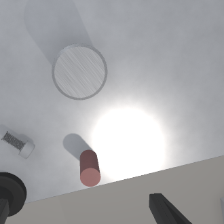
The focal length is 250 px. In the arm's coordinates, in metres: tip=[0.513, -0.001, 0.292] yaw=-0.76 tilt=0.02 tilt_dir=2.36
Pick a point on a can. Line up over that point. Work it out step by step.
Can: pixel (79, 71)
Spot straight below the gripper: (78, 89)
Offset right in the image ≈ 0.002 m
Offset up in the image ≈ 0.040 m
Image right, in the arm's axes = (cos(yaw), sin(yaw)) = (cos(-0.76), sin(-0.76)) = (0.725, -0.689)
Image up, in the arm's axes = (-sin(yaw), cos(yaw)) = (0.689, 0.725)
Move = offset right · image right + offset up · image up = 0.002 · (0.725, -0.689) + 0.040 · (0.689, 0.725) = (0.029, 0.028) m
New position = tip + move = (0.513, -0.001) + (0.029, 0.028) = (0.542, 0.027) m
Distance to move = √(0.029² + 0.028²) = 0.040 m
Lined up already (within 0.02 m)? 0.040 ≥ 0.02, so no
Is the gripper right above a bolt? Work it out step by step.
Bolt: pixel (20, 145)
Spot straight below the gripper: (78, 89)
Offset right in the image ≈ -0.108 m
Offset up in the image ≈ -0.094 m
Image right, in the arm's axes = (cos(yaw), sin(yaw)) = (cos(-0.76), sin(-0.76)) = (0.725, -0.689)
Image up, in the arm's axes = (-sin(yaw), cos(yaw)) = (0.689, 0.725)
Move = offset right · image right + offset up · image up = -0.108 · (0.725, -0.689) + (-0.094) · (0.689, 0.725) = (-0.143, 0.006) m
New position = tip + move = (0.513, -0.001) + (-0.143, 0.006) = (0.370, 0.005) m
Distance to move = √((-0.143)² + 0.006²) = 0.143 m
Lined up (within 0.02 m)? 0.143 ≥ 0.02, so no
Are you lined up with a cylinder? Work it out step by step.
Cylinder: pixel (89, 168)
Spot straight below the gripper: (78, 89)
Offset right in the image ≈ 0.014 m
Offset up in the image ≈ -0.116 m
Image right, in the arm's axes = (cos(yaw), sin(yaw)) = (cos(-0.76), sin(-0.76)) = (0.725, -0.689)
Image up, in the arm's axes = (-sin(yaw), cos(yaw)) = (0.689, 0.725)
Move = offset right · image right + offset up · image up = 0.014 · (0.725, -0.689) + (-0.116) · (0.689, 0.725) = (-0.070, -0.094) m
New position = tip + move = (0.513, -0.001) + (-0.070, -0.094) = (0.443, -0.095) m
Distance to move = √((-0.070)² + (-0.094)²) = 0.117 m
Lined up (within 0.02 m)? 0.117 ≥ 0.02, so no
